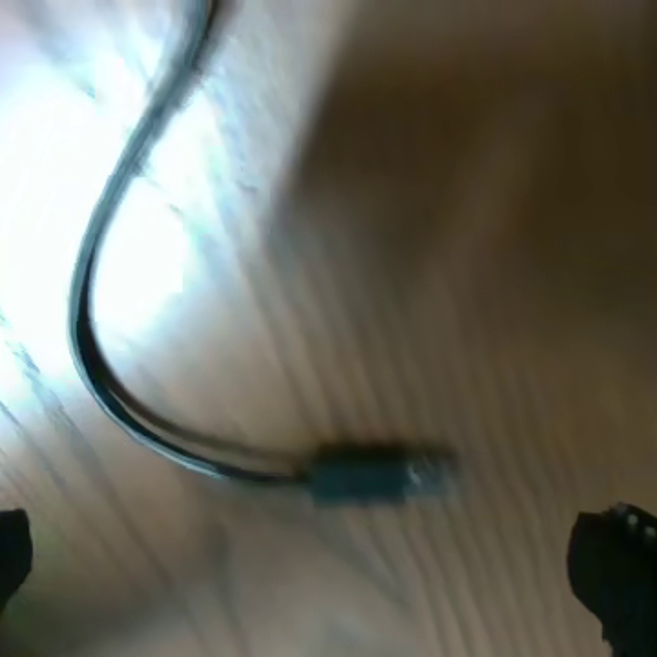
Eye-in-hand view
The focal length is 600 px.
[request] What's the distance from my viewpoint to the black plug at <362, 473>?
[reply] around 175 millimetres
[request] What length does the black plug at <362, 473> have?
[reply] around 43 millimetres
